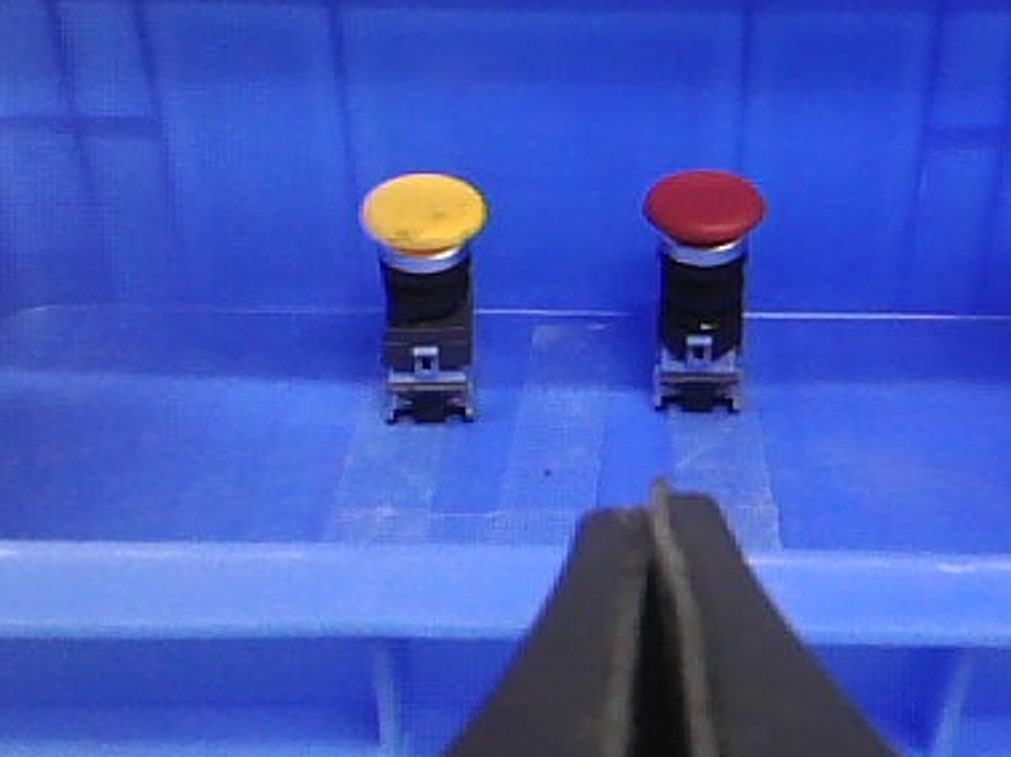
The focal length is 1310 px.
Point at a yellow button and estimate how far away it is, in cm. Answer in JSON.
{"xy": [415, 212], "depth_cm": 39.9}
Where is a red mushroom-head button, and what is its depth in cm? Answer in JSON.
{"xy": [702, 207], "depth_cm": 40.7}
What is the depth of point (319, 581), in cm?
17.3
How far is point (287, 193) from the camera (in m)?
0.459
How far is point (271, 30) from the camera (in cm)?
42.9
